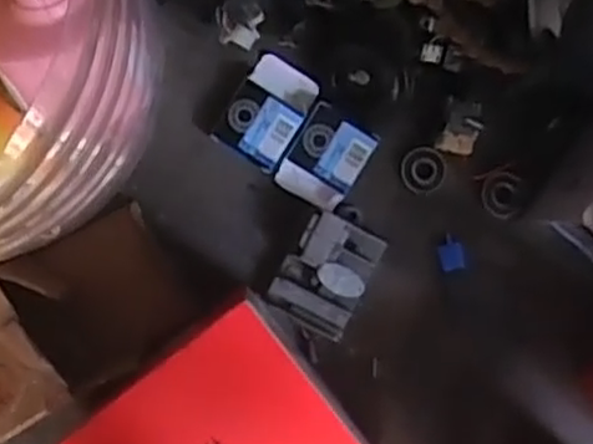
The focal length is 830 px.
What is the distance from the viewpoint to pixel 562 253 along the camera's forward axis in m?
0.578

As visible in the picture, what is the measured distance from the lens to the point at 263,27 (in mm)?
565

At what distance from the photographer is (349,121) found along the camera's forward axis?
0.567 meters

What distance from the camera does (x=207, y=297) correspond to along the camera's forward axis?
22.53 inches

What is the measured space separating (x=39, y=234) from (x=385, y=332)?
247 mm

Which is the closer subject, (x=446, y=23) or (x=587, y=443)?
(x=446, y=23)

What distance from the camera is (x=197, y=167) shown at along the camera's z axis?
572 millimetres

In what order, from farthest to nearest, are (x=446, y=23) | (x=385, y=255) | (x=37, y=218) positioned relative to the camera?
1. (x=385, y=255)
2. (x=446, y=23)
3. (x=37, y=218)

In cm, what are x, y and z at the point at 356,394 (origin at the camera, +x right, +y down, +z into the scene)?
(4.3, 12.3, 58.4)

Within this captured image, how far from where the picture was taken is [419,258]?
57.5 centimetres

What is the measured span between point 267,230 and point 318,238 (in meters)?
0.048

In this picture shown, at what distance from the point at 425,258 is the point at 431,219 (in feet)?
0.089

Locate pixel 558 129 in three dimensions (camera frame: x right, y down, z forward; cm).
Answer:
(17.9, -6.3, 56.6)

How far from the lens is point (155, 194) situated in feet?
1.854

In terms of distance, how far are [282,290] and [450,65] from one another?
19.0 centimetres

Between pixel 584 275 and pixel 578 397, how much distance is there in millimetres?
88

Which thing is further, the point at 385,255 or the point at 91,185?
the point at 385,255

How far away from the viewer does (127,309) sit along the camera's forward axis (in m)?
0.556

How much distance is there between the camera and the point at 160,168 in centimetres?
56.6

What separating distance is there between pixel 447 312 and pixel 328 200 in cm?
11.5

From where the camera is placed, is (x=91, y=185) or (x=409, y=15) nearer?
(x=91, y=185)

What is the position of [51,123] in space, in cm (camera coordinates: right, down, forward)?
(-12.9, -5.2, 43.8)

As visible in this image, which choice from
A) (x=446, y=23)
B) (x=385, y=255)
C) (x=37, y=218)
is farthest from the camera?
(x=385, y=255)
